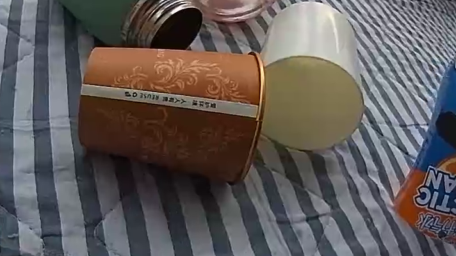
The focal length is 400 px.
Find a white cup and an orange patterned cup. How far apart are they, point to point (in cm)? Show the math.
White cup: pixel (312, 83), depth ≈ 22.4 cm
Orange patterned cup: pixel (173, 109), depth ≈ 17.4 cm
Gap in the image plane ≈ 7.8 cm
Depth gap = 22.4 − 17.4 = 5.0 cm
Distance = √(gap in the image plane² + depth gap²) = √(7.8² + 5.0²) = 9.3 cm
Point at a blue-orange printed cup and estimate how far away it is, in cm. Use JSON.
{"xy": [440, 198], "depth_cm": 22.4}
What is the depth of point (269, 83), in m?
0.231
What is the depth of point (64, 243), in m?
0.171
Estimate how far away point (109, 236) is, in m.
0.181
